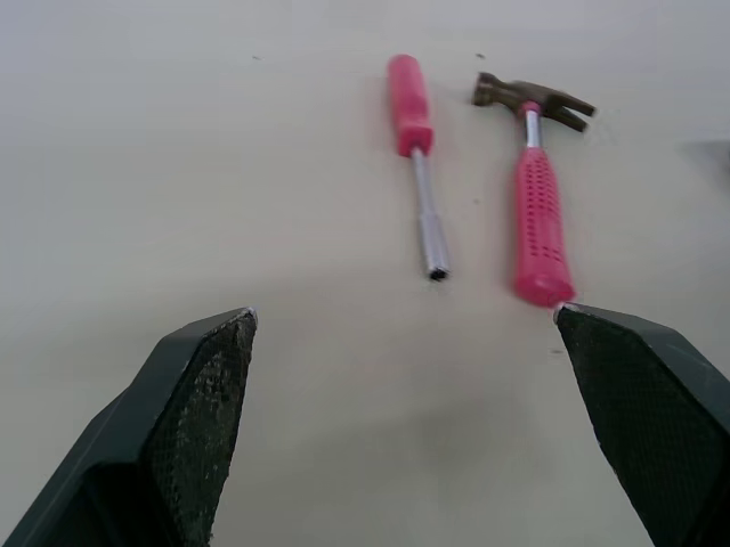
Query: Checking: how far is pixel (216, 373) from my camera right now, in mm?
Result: Somewhere near 79 millimeters.
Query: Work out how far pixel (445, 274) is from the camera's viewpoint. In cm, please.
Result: About 17 centimeters.
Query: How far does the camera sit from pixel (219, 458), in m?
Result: Approximately 0.08 meters.
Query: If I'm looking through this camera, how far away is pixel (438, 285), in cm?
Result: Close to 17 centimeters.
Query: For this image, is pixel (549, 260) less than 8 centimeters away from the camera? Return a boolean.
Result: false
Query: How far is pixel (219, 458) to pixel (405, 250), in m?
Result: They're about 0.12 meters apart.
